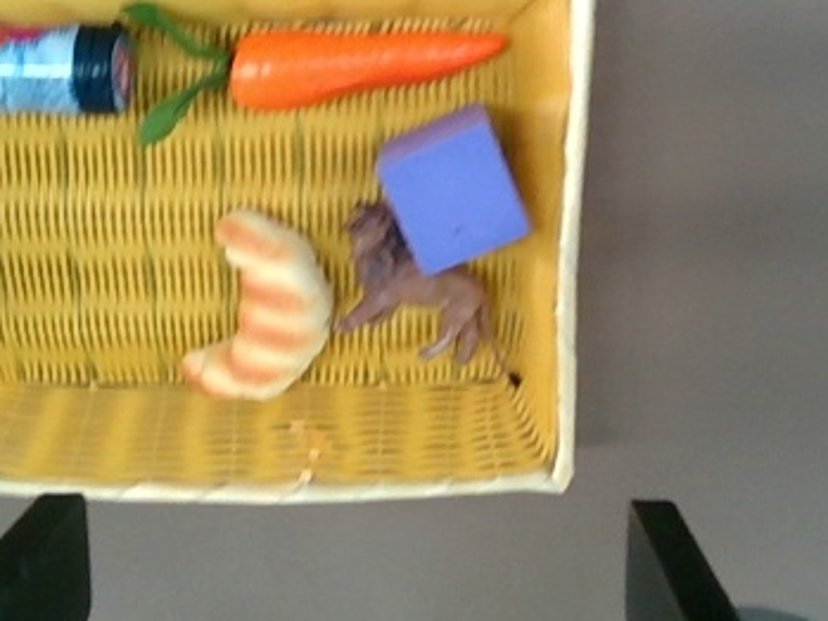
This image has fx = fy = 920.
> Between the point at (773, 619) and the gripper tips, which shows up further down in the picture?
the point at (773, 619)
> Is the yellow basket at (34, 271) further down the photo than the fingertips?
no
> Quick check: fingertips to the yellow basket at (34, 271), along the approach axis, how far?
37.6cm
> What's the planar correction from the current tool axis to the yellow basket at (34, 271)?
left: 21.8cm and down: 3.4cm
